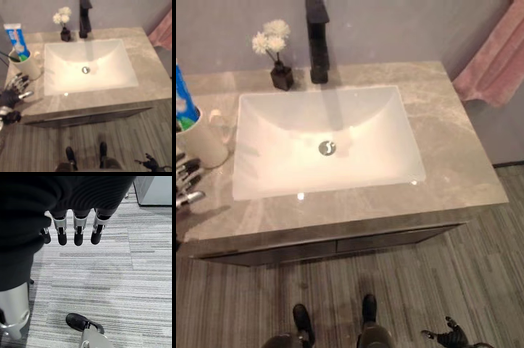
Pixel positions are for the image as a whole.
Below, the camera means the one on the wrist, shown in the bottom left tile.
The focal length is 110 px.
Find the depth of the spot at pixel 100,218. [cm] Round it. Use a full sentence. From where the picture was taken, the spot at pixel 100,218 is about 14 cm away.
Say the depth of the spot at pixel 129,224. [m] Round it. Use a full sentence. The z-distance from the camera to the spot at pixel 129,224 is 0.80 m.
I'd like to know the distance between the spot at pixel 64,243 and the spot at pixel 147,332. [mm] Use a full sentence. From the spot at pixel 64,243 to the spot at pixel 147,332 it is 584 mm.
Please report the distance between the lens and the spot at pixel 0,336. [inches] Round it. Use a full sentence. In this image, the depth of the spot at pixel 0,336 is roughly 20 in.
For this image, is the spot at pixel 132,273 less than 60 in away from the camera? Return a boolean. True
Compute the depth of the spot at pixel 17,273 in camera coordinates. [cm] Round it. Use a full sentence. The camera sees the spot at pixel 17,273 at a depth of 6 cm.
